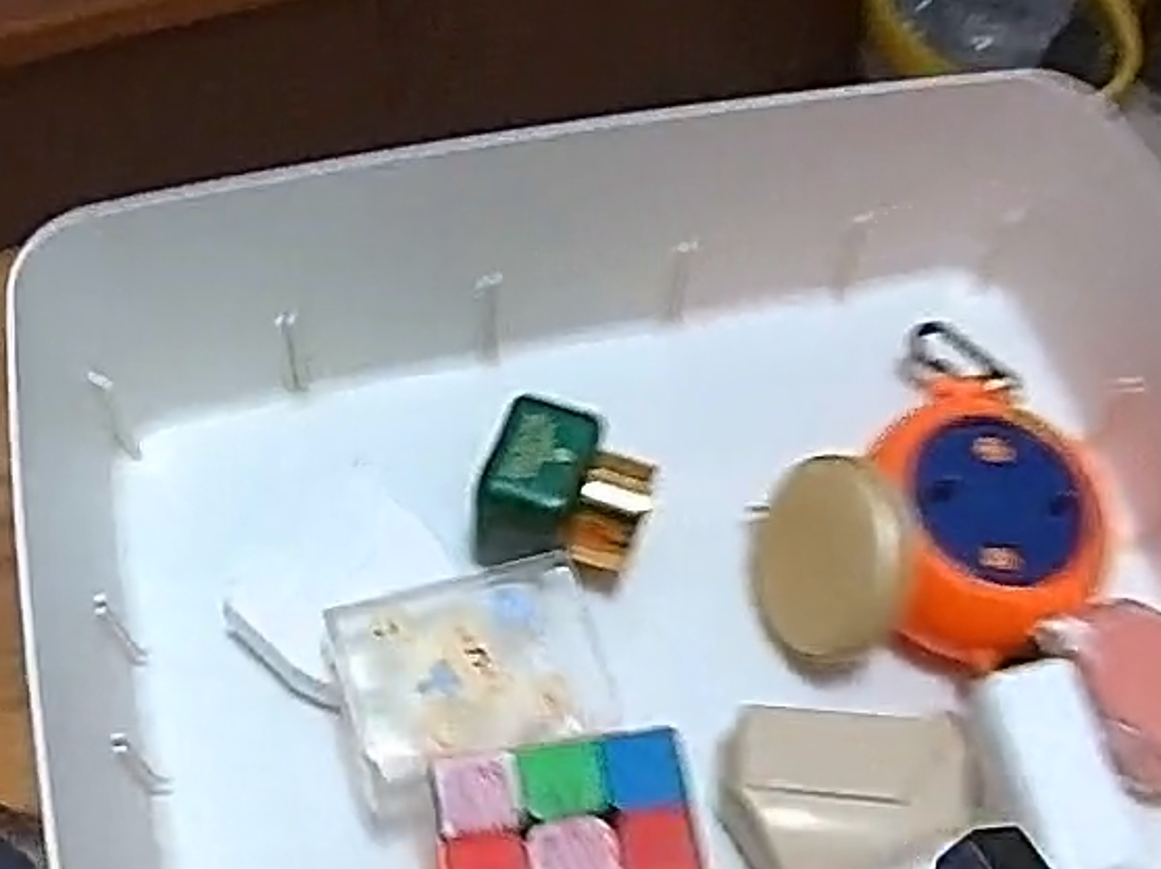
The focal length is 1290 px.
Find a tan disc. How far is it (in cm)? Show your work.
Location: (826, 557)
Edge pixels: (813, 671), (844, 456)
Size in pixels = sqrt((844 - 813)^2 + (671 - 456)^2) = 217 px
Real size: about 5.5 cm
Depth = focal length * real size / size in pixels = 1290 * 5.5 / 217 = 32.7 cm
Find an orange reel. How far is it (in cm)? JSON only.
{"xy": [993, 528], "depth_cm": 31.5}
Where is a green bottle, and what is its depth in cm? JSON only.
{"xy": [551, 478], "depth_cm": 31.9}
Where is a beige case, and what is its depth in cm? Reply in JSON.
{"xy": [836, 792], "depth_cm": 29.0}
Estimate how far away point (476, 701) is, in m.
0.280
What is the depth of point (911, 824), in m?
0.287
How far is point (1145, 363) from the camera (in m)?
0.333
